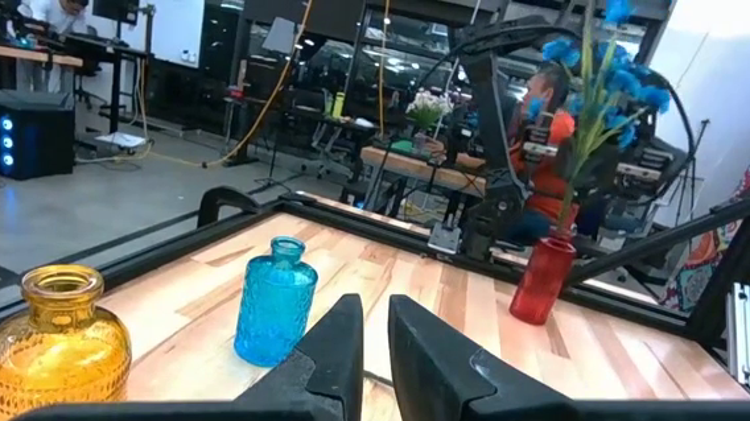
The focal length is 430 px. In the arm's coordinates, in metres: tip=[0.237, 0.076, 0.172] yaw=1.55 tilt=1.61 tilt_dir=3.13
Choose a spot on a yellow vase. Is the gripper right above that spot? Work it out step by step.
Yellow vase: at (54, 350)
Going straight down, the gripper lands: below the picture
Offset right in the picture ≈ -0.125 m
Offset up in the picture ≈ 0.072 m
Picture right, in the arm's axes = (cos(yaw), sin(yaw)) = (cos(1.55), sin(1.55)) = (0.021, 1.000)
Picture up, in the arm's axes = (-sin(yaw), cos(yaw)) = (-1.000, 0.021)
Move = offset right × picture right + offset up × picture up = -0.125 × (0.021, 1.000) + 0.072 × (-1.000, 0.021) = (-0.075, -0.123) m
Target = tip + move = (0.237, 0.076) + (-0.075, -0.123) = (0.162, -0.047) m
Length of the move = √((-0.075)² + (-0.123)²) = 0.144 m
Lined up (within 0.02 m)? 0.144 ≥ 0.02, so no
